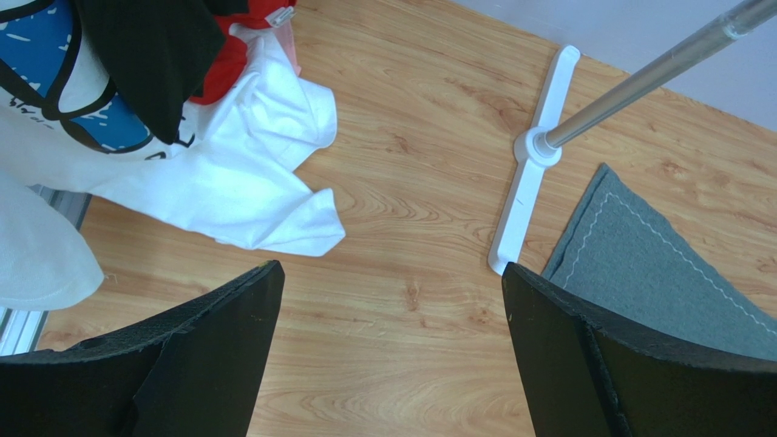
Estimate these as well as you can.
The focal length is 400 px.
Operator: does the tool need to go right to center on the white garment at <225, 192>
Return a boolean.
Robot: False
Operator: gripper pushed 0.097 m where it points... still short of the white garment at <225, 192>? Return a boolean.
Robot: True
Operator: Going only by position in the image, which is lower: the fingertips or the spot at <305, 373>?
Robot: The spot at <305, 373> is lower in the image.
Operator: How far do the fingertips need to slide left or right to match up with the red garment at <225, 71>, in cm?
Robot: 14.3 cm left, roughly.
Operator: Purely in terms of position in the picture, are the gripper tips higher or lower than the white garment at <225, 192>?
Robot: In the picture, the gripper tips appear lower than the white garment at <225, 192>.
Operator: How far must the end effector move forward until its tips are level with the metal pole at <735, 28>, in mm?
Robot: Around 222 mm forward.
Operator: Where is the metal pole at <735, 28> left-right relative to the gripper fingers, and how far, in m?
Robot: My estimate is 0.256 m right.
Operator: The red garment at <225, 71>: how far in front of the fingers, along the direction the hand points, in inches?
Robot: That'd be 8.9 in.
